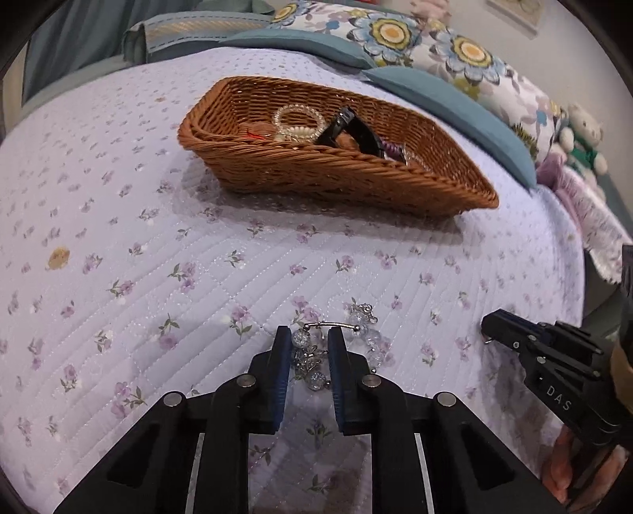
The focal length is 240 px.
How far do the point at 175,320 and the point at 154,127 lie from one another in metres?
0.260

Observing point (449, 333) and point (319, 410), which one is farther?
point (449, 333)

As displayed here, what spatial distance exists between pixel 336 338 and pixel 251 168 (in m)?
0.118

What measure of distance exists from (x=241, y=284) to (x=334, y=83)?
0.638 meters

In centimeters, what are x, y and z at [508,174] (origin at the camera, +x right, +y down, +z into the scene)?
(56.3, -27.7, 48.8)

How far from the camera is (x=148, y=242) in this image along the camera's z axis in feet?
0.425

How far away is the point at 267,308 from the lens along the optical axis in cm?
12.9

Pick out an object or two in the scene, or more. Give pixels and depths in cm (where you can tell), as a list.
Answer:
- clear-bead bracelet (355, 335)
- pearl bracelet (297, 123)
- wicker basket (396, 190): 17.8 cm

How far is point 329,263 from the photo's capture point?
6.38 inches

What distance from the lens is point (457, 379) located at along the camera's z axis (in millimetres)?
129

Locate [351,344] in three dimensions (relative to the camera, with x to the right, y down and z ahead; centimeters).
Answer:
(2.2, 4.1, 12.9)

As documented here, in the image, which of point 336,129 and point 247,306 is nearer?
point 247,306

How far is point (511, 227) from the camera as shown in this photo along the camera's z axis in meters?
0.292

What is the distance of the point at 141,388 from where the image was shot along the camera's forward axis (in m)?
0.084

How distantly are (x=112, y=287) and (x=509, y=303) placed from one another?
32.1cm

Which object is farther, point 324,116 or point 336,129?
point 324,116

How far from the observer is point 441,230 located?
0.724 feet

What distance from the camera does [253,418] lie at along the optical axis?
64 millimetres
